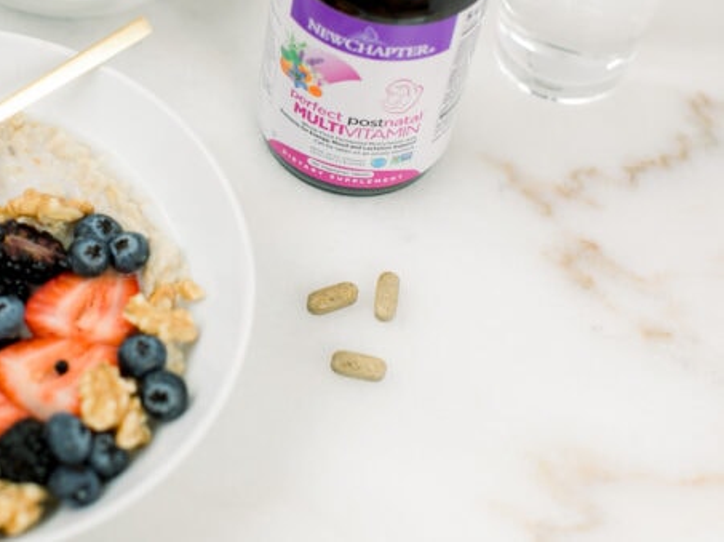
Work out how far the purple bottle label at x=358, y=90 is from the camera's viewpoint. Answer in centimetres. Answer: 66.5
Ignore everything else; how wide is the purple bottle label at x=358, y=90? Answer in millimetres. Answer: 63
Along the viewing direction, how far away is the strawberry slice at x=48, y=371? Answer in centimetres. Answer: 63.0
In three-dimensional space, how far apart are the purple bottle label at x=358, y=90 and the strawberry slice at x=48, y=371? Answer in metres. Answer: 0.135
